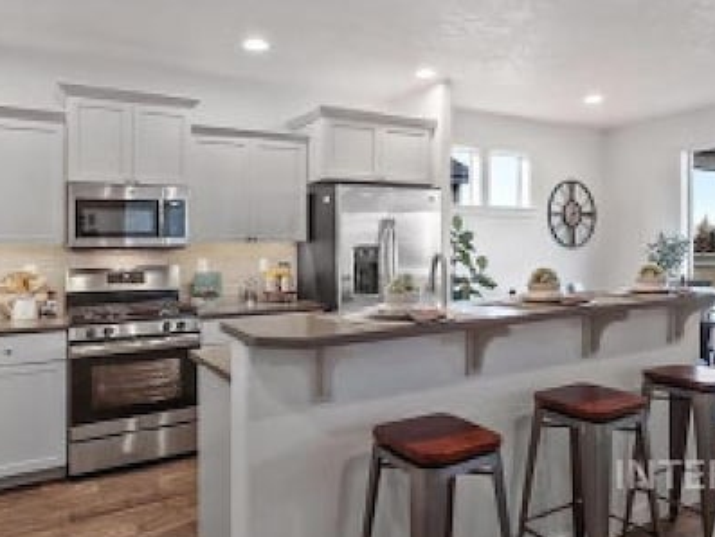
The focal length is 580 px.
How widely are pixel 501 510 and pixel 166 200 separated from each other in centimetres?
329

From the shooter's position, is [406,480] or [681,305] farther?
[681,305]

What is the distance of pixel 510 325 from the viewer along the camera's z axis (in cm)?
239

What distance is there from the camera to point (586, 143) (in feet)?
22.8

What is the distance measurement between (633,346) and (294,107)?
3533mm

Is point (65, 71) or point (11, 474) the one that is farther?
point (65, 71)

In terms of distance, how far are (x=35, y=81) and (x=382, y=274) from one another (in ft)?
9.59

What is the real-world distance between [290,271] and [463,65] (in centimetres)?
223

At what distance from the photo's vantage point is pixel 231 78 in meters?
4.94

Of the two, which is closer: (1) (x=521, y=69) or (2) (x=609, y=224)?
(1) (x=521, y=69)

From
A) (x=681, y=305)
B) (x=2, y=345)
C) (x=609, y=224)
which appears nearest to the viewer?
(x=681, y=305)

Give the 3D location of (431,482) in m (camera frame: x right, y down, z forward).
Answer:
(0.23, 0.66, 1.81)

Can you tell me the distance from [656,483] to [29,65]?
488cm

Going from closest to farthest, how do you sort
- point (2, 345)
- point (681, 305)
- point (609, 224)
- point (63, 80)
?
1. point (681, 305)
2. point (2, 345)
3. point (63, 80)
4. point (609, 224)

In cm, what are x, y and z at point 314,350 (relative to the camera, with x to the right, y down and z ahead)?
(-15, 28, 204)

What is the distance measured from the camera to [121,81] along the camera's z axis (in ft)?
15.0

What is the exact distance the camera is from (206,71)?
188 inches

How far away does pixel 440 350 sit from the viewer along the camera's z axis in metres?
2.33

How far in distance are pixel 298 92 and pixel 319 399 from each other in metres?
3.77

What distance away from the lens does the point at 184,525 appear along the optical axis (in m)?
3.11

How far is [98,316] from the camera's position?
3.94m

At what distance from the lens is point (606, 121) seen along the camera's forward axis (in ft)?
21.6

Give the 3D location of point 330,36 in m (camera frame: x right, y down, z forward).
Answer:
(-0.18, -1.58, 3.93)
